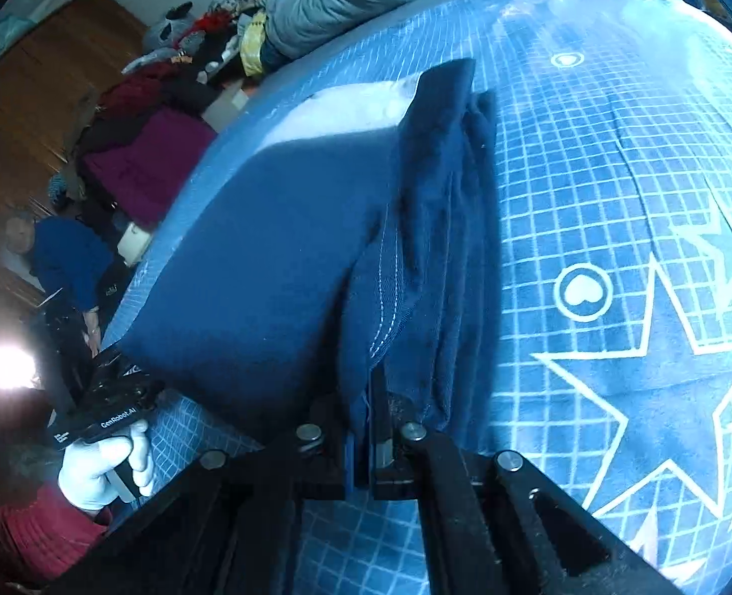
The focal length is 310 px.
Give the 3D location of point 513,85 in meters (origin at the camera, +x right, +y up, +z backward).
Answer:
(0.125, 0.177, -0.194)

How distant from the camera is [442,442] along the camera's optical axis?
0.256 ft

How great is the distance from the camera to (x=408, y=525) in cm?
10.8

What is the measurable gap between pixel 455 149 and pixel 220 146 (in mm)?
818

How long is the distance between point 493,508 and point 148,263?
32.25 inches

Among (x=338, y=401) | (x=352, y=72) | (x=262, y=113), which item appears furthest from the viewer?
(x=262, y=113)

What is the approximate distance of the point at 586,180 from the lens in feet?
0.422

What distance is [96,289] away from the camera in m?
0.760

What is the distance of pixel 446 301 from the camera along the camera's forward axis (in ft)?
0.501

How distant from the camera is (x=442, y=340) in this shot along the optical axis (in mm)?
144

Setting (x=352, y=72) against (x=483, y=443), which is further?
(x=352, y=72)

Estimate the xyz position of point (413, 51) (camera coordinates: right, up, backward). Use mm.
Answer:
(71, 355, -341)

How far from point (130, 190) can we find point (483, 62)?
3.787 feet

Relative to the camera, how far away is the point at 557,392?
0.104 meters

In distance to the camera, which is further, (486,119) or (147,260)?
(147,260)

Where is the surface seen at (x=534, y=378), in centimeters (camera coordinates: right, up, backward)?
(7.0, -3.4, -11.3)

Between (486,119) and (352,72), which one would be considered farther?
(352,72)

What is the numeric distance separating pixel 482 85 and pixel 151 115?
1254mm

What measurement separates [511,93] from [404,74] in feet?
0.580

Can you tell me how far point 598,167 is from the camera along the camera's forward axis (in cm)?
12.6

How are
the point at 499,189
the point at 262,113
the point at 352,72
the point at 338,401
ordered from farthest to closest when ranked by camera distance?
the point at 262,113 > the point at 352,72 > the point at 499,189 > the point at 338,401

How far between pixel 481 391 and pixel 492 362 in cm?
1.4

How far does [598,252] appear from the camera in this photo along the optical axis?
4.48 inches
